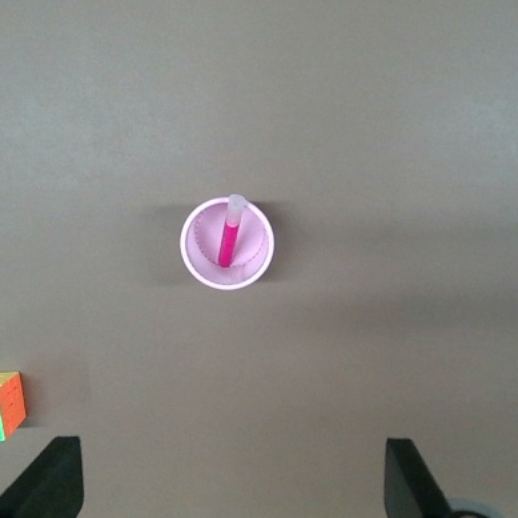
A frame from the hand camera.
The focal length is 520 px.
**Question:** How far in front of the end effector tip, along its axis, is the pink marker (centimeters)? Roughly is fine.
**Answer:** 33 cm.

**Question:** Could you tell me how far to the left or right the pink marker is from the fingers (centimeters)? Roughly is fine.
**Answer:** 2 cm to the left.

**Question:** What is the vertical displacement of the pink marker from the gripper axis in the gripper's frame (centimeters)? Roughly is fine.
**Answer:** 10 cm up.

